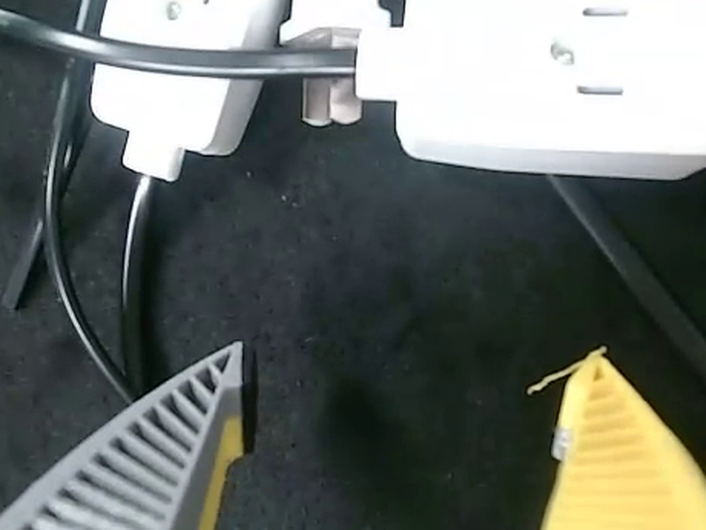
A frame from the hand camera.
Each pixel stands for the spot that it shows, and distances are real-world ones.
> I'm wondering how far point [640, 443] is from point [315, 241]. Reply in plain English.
Somewhere around 2.7 inches.
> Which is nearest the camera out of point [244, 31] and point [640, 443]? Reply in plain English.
That's point [640, 443].
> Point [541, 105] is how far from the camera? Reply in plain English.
The camera is 4.4 inches from point [541, 105].
